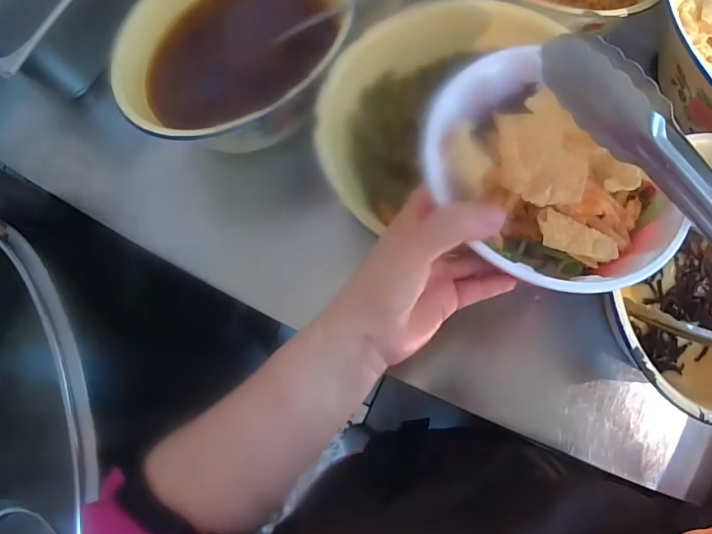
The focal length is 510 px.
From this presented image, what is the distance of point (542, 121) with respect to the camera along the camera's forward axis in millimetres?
255

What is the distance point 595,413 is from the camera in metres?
0.415

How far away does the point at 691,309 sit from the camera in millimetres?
406

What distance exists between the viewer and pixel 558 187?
0.260 metres

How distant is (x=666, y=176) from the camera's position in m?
0.213

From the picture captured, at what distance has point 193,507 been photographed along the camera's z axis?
0.799ft

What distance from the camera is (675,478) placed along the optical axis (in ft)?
1.272

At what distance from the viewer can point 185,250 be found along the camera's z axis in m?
0.507

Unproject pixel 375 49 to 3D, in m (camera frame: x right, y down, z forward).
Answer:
(0.011, -0.188, 0.411)

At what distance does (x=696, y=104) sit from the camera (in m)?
0.390
